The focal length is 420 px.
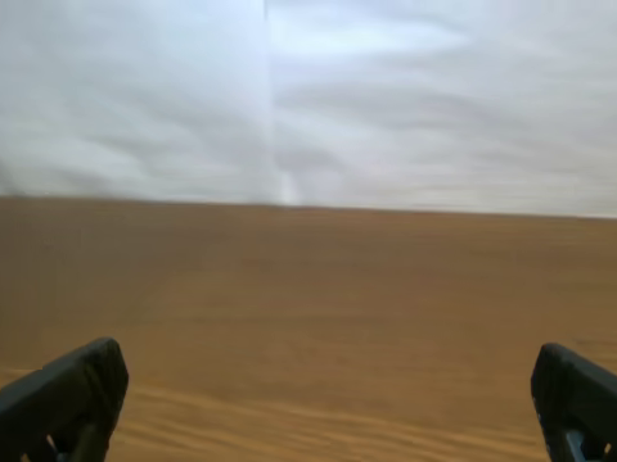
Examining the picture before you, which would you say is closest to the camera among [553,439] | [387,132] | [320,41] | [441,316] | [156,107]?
[553,439]

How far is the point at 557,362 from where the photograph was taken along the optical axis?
0.087 metres

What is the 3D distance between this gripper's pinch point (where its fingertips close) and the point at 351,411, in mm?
236

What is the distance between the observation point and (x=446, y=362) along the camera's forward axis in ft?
1.136

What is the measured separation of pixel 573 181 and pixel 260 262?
0.447 m

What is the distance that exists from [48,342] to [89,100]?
1.380 feet

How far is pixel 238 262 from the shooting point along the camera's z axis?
50.1cm

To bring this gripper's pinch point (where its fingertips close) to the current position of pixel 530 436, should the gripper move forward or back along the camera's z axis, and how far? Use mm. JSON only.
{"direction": "forward", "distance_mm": 182}

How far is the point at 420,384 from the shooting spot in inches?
12.94

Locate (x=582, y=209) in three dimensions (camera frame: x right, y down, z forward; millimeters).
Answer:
(395, -31, 585)

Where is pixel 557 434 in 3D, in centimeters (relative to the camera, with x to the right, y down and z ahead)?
(5.3, 4.3, 8.6)

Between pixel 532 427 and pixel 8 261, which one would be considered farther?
pixel 8 261

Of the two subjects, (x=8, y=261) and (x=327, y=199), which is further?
(x=327, y=199)

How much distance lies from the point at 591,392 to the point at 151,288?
1.477 ft

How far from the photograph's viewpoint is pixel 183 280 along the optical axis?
0.474 m

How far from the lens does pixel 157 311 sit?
1.405 ft

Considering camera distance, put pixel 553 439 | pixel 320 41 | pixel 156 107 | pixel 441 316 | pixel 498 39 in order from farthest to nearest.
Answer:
pixel 156 107 > pixel 320 41 > pixel 498 39 > pixel 441 316 > pixel 553 439

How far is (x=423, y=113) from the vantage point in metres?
0.574

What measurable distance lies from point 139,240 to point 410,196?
15.16 inches

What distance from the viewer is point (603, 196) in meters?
0.570

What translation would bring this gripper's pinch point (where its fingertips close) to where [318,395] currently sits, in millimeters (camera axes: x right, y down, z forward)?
(3, 97, 226)

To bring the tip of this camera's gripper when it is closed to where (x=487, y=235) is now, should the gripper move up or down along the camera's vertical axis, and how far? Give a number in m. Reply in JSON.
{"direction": "up", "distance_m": 0.026}

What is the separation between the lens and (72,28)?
0.621m

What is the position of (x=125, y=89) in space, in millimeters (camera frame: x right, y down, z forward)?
(-275, -214, 647)

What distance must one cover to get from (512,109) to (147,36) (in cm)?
51.3

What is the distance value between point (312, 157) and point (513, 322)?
0.372 m

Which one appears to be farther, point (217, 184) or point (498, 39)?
point (217, 184)
